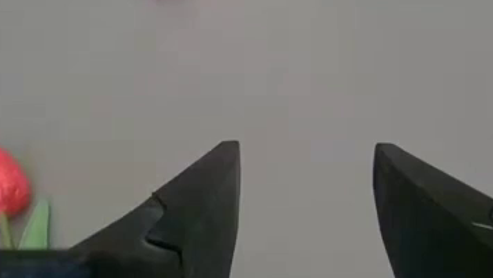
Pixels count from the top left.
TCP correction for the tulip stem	Left by 14.5 cm, then down by 8.6 cm.
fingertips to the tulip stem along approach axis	8.7 cm.
